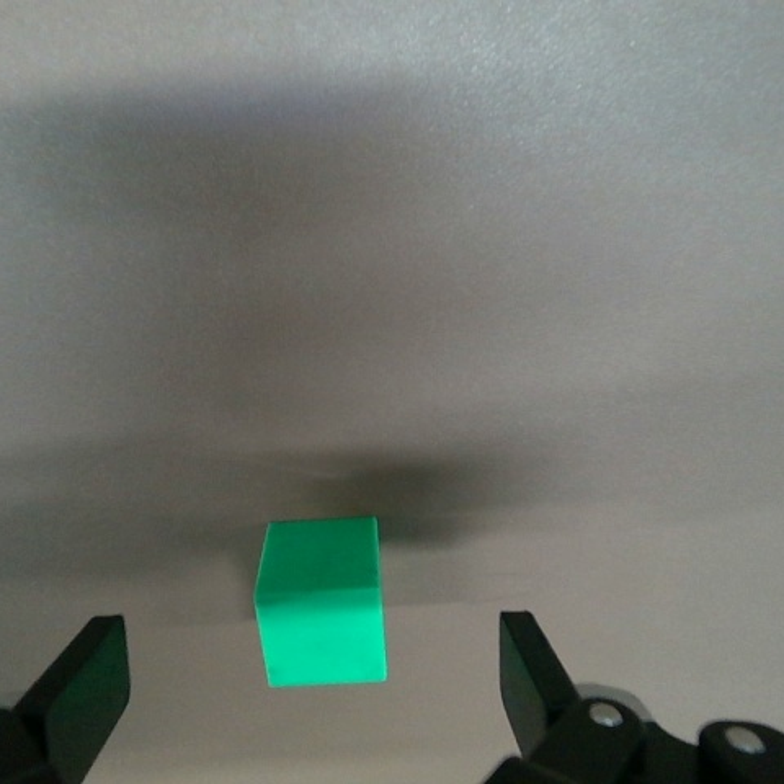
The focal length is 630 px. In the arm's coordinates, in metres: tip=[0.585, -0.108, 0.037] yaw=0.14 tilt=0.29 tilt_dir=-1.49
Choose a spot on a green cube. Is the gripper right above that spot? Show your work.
Green cube: at (317, 588)
Going straight down, the gripper lands at: (319, 572)
Error right in the image ~ 0.000 m
Error up in the image ~ -0.002 m
Image right, in the arm's axes = (cos(yaw), sin(yaw)) = (cos(0.14), sin(0.14)) = (0.990, 0.140)
Image up, in the arm's axes = (-sin(yaw), cos(yaw)) = (-0.140, 0.990)
Move = error right * image right + error up * image up = 0.000 * (0.990, 0.140) + (-0.002) * (-0.140, 0.990) = (0.000, -0.002) m
Goal = tip + move = (0.585, -0.108) + (0.000, -0.002) = (0.585, -0.110) m
Length of the move = sqrt(0.000**2 + (-0.002)**2) = 0.002 m
Lined up (within 0.02 m)? 0.002 < 0.02, so yes
